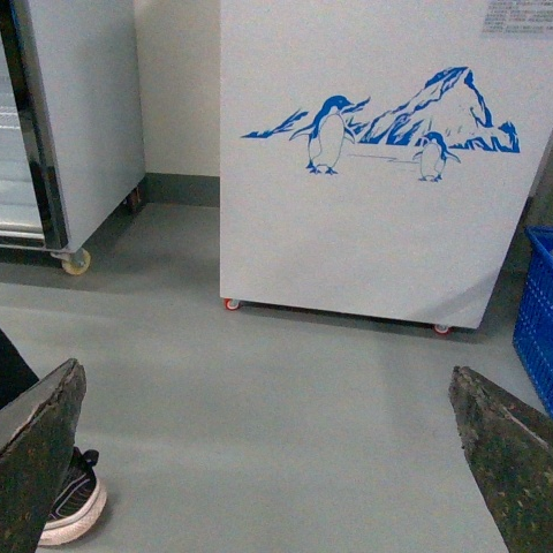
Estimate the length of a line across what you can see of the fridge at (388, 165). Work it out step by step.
Actual size ≈ 51.4 cm
Endpoints: (221, 165), (540, 165)
Apparent size = 540 - 221 = 319 px
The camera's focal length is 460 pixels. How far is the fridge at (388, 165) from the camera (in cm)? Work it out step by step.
Depth = focal length × actual size / apparent size = 460 × 51.4 / 319 = 74.1 cm
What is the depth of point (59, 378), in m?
0.087
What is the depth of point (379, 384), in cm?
85.9
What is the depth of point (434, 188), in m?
0.768
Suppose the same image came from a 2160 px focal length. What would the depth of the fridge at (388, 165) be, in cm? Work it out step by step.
Depth = focal length × actual size / apparent size = 2160 × 51.4 / 319 = 348.0 cm
